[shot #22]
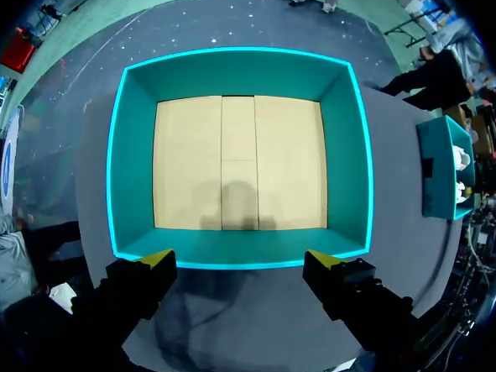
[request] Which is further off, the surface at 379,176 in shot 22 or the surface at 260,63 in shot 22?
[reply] surface at 379,176 in shot 22
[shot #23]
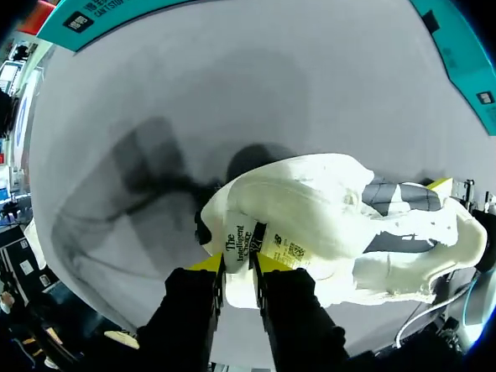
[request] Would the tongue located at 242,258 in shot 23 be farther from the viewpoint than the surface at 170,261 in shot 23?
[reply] no
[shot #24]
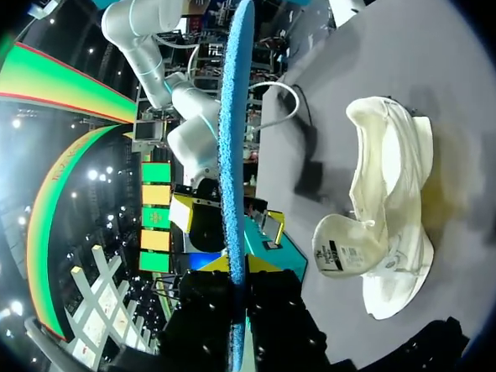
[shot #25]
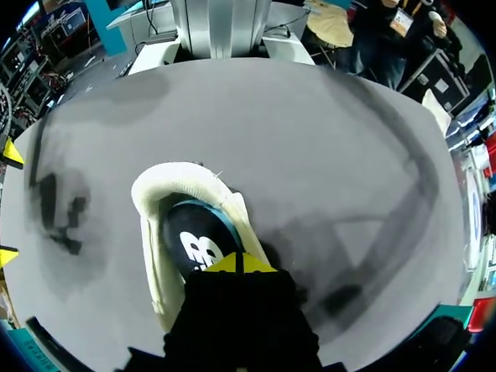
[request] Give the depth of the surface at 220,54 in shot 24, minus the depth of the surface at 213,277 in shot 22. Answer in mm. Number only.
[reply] 1732
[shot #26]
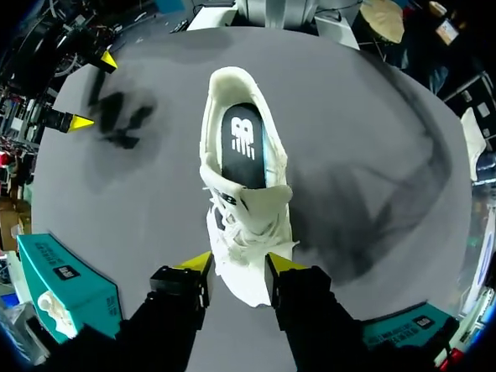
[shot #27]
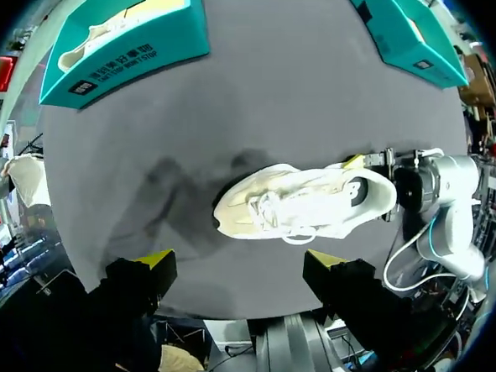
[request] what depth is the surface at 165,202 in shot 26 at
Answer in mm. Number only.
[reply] 260
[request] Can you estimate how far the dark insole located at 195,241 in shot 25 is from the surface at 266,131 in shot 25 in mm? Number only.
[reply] 168
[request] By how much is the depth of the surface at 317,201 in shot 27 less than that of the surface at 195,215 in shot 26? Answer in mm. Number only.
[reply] 33
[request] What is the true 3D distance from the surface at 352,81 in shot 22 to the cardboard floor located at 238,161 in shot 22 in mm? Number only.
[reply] 247
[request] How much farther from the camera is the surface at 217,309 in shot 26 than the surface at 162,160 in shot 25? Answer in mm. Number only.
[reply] 32
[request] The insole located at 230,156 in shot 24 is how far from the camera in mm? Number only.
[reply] 62
